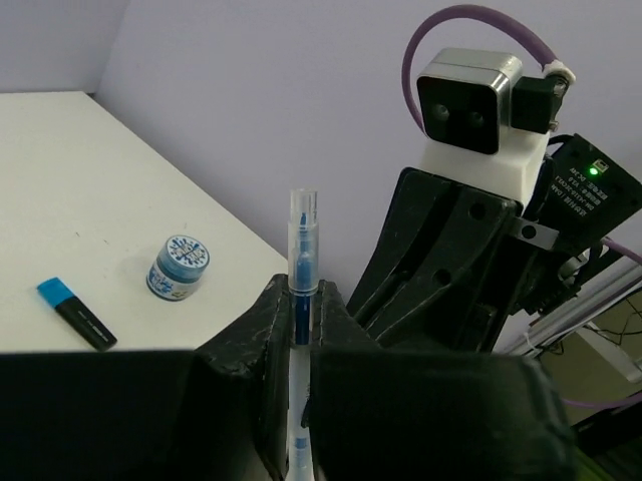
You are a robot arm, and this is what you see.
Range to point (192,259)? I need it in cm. Approx. 52.9 cm
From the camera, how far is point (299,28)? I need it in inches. Approx. 26.2 in
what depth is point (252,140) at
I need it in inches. Approx. 30.1 in
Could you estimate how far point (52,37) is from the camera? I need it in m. Approx. 0.650 m
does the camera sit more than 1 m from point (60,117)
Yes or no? No
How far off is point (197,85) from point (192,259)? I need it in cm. Approx. 40.2 cm
